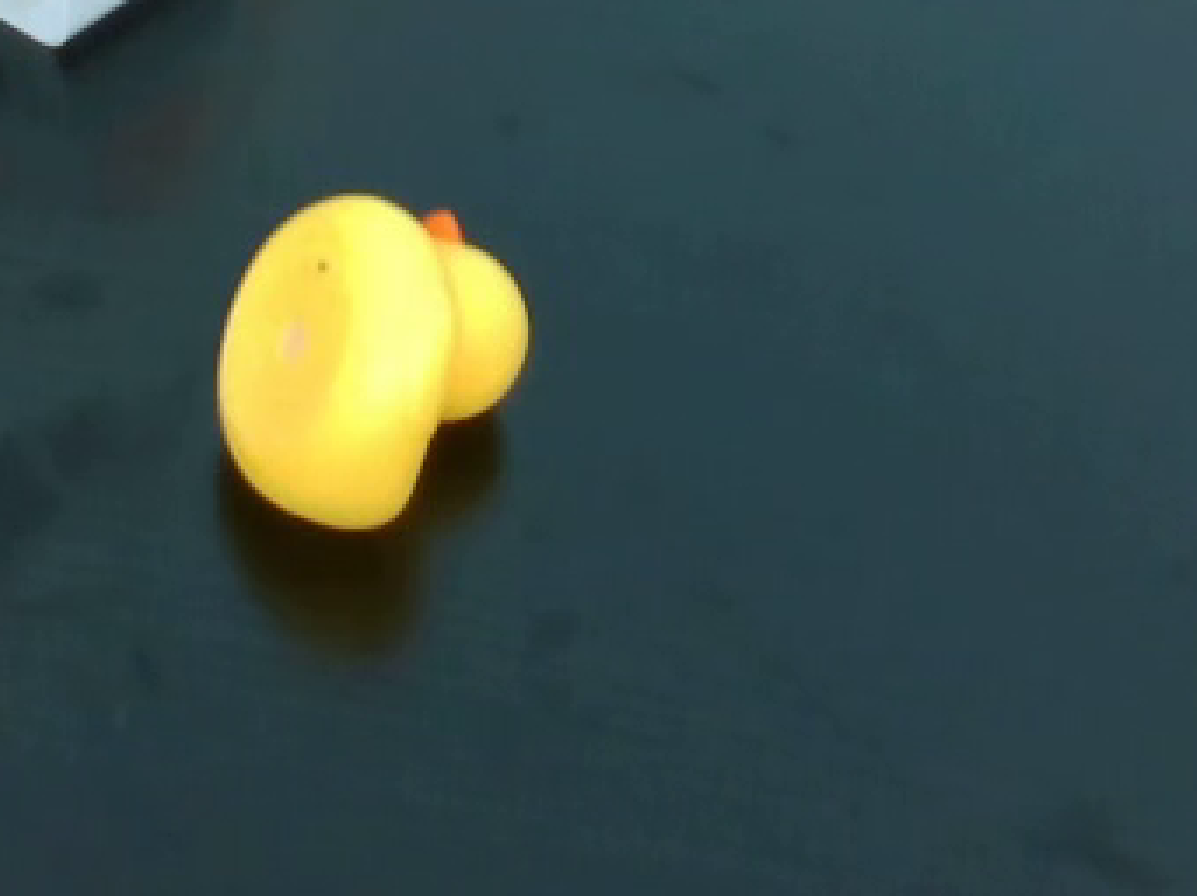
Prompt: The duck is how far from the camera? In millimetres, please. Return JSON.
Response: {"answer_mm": 327}

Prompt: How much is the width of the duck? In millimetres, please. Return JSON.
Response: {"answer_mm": 54}

